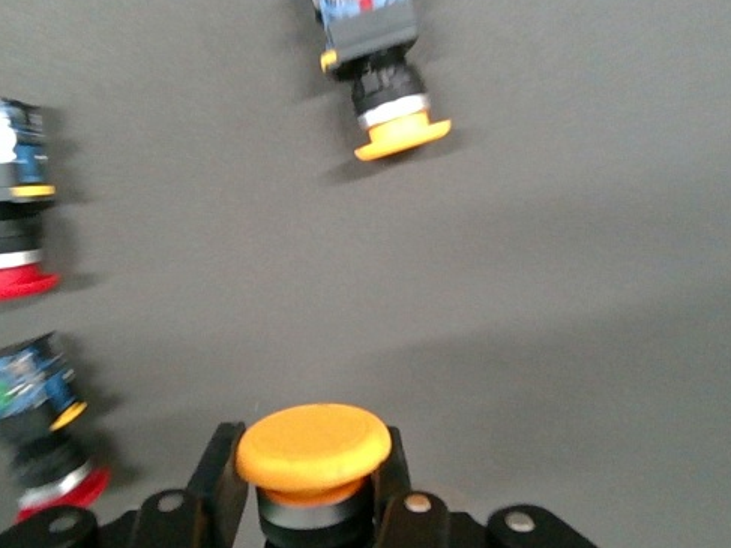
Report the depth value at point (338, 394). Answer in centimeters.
The depth is 27.3 centimeters.
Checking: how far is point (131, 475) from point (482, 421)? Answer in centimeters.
That's roughly 17.0 centimeters.
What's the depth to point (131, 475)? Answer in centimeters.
Looks like 27.3 centimeters.
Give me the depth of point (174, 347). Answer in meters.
Roughly 0.261 meters.
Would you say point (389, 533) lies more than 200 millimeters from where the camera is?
No.
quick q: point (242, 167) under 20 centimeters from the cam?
No.
